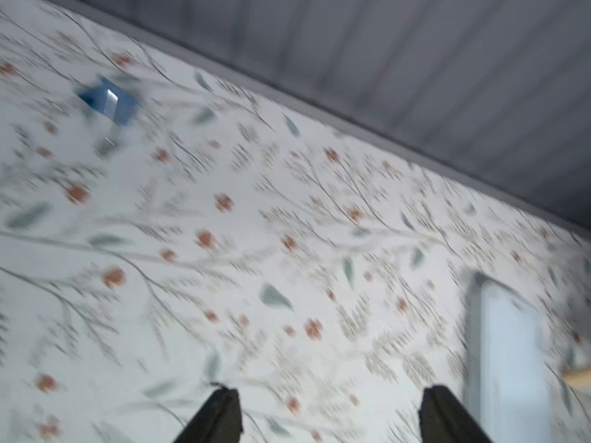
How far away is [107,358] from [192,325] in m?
0.06

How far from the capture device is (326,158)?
0.40 m

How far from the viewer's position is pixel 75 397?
0.802ft

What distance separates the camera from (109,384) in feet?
0.83

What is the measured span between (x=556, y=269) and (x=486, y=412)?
28.3 centimetres

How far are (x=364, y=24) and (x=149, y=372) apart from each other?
0.36 meters

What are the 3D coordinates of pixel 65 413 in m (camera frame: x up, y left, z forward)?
(-0.118, 0.150, 0.240)

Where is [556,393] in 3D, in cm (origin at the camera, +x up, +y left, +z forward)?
(-19.5, -31.6, 38.3)

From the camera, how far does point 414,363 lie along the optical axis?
33.7 cm

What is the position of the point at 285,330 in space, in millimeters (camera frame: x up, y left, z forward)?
(-92, 7, 308)

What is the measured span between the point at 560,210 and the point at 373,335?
46.3 cm

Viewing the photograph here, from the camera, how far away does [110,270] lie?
28.1 cm

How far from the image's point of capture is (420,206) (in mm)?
423

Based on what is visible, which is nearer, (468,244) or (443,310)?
(443,310)

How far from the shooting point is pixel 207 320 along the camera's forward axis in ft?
0.95

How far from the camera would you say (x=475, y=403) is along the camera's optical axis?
32.4 cm

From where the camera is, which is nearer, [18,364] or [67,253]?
[18,364]

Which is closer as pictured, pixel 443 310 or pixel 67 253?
pixel 67 253

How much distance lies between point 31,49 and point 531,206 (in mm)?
671

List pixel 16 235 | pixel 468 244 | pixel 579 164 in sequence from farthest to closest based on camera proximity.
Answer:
pixel 579 164 → pixel 468 244 → pixel 16 235

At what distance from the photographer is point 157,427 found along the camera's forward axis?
0.25 meters

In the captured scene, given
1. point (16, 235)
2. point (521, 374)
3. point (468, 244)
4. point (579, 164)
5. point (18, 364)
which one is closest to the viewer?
point (18, 364)

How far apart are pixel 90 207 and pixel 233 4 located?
0.24 m
